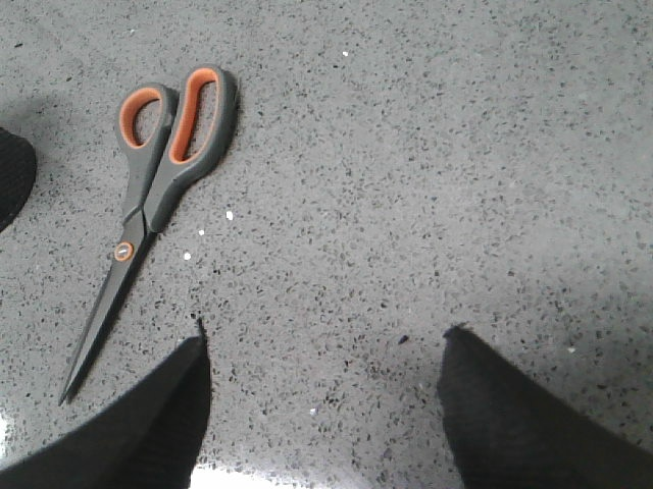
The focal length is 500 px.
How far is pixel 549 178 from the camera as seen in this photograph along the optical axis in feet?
0.73

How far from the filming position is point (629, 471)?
62 mm

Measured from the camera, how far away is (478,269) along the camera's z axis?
0.22 meters

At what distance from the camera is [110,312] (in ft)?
0.87

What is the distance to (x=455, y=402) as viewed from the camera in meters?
0.11

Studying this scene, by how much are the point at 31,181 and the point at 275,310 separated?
19.8cm

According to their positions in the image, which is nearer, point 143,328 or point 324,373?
point 324,373

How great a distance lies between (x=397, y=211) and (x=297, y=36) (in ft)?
0.45

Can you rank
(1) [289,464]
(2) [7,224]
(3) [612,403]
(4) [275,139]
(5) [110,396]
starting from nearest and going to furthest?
(3) [612,403], (1) [289,464], (5) [110,396], (4) [275,139], (2) [7,224]

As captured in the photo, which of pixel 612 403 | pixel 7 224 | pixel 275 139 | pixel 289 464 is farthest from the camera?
pixel 7 224

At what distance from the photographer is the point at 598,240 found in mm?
207

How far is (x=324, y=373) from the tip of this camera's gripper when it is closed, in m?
0.11

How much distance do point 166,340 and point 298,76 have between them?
0.16 meters

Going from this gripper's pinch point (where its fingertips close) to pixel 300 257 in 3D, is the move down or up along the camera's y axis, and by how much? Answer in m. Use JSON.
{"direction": "up", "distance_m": 0.020}

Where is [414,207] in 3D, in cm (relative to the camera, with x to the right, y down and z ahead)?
(4.0, -1.3, 23.7)

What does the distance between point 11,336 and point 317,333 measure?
182mm

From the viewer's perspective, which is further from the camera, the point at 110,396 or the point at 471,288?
the point at 110,396

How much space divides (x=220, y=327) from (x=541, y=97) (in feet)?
0.62

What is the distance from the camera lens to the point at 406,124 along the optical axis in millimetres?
256

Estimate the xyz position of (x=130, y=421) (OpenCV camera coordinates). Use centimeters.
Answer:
(-3.1, 2.9, 7.8)

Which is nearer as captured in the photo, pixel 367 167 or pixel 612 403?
pixel 612 403

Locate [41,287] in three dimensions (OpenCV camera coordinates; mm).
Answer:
(-166, 31, 290)

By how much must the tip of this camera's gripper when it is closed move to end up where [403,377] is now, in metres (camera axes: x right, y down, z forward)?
(0.030, 0.029, 0.094)

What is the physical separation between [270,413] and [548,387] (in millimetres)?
116

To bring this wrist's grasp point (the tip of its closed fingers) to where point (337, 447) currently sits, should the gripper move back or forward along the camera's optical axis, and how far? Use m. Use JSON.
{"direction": "forward", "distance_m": 0.091}

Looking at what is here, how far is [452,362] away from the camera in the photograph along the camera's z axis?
4.18 inches

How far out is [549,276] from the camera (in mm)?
208
